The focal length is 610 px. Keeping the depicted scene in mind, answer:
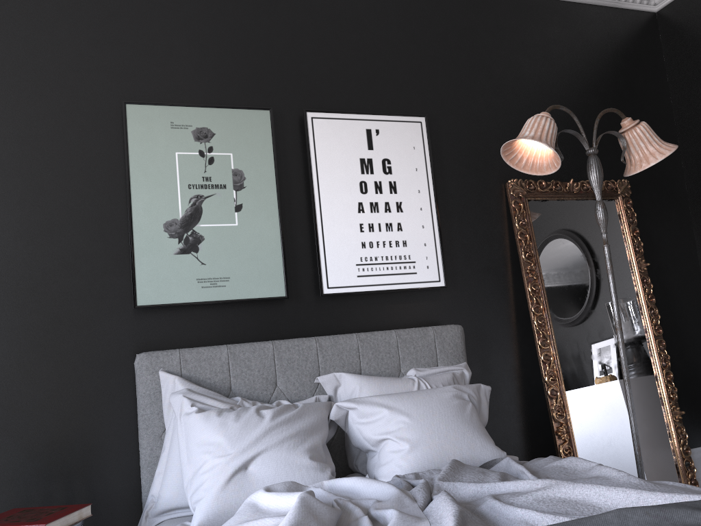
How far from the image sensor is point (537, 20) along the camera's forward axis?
4.22 meters

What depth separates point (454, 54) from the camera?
3.94m

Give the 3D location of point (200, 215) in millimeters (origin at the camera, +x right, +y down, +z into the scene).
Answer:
(-784, -313, 3181)

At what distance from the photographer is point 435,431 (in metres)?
2.65

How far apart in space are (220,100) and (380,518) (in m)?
2.44

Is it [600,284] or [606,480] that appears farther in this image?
[600,284]

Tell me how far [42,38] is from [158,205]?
3.38ft

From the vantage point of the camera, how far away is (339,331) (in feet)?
11.1

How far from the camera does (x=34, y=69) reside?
10.0ft

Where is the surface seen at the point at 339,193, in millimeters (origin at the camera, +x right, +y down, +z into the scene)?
(-64, -466, 3464)

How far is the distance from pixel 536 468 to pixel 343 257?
1539 mm

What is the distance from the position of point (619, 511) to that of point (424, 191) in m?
2.42

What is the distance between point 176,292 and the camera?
121 inches

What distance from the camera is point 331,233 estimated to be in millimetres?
3412

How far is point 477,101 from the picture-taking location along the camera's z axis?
3947 mm

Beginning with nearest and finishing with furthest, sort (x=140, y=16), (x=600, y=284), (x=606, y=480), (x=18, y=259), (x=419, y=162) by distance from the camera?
(x=606, y=480) → (x=18, y=259) → (x=140, y=16) → (x=419, y=162) → (x=600, y=284)

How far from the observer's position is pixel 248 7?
3.50 m

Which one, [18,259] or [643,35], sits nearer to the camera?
[18,259]

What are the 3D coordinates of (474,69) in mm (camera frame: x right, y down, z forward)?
(809, -1346, 3974)

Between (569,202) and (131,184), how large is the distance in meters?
2.73

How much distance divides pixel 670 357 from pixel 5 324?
4.05 m

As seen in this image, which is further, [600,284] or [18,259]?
[600,284]

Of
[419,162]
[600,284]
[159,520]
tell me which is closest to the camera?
[159,520]
